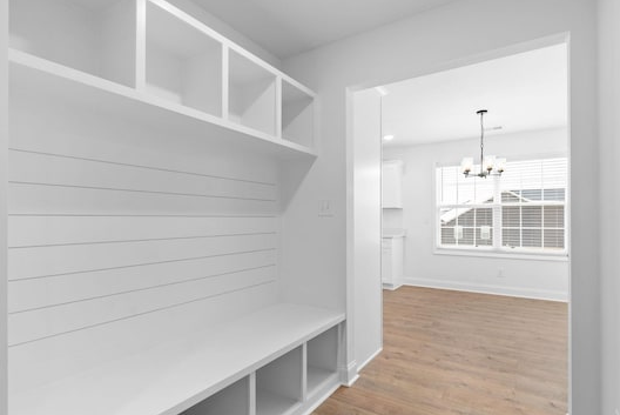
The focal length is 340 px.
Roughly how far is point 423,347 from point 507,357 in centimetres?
70

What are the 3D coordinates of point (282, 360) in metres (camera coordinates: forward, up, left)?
(2.15, -0.98, 0.17)

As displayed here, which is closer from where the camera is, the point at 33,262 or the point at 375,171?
the point at 33,262

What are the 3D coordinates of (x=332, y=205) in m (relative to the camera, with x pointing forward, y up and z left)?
(2.49, 0.01, -0.17)

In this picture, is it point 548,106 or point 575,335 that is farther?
point 548,106

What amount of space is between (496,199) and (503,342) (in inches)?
118

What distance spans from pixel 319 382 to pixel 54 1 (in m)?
2.52

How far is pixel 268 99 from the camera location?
7.27ft

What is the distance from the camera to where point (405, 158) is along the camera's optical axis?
6.32 metres

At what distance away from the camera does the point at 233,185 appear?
2.34m

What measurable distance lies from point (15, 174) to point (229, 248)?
1191 mm

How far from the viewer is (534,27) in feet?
5.93

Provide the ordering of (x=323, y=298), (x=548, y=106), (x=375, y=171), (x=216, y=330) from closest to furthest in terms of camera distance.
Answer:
(x=216, y=330) → (x=323, y=298) → (x=375, y=171) → (x=548, y=106)

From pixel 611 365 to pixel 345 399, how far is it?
1.46 m

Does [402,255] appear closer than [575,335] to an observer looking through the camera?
No

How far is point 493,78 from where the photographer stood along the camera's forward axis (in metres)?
3.30

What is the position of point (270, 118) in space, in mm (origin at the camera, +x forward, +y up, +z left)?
(2195, 571, 250)

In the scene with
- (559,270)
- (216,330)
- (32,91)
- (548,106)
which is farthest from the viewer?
(559,270)

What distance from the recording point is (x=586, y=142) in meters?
1.64

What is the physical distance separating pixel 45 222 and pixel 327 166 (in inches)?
66.3

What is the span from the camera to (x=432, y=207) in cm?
600

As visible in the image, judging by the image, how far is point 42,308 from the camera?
4.68 feet

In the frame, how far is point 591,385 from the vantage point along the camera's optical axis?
1617mm
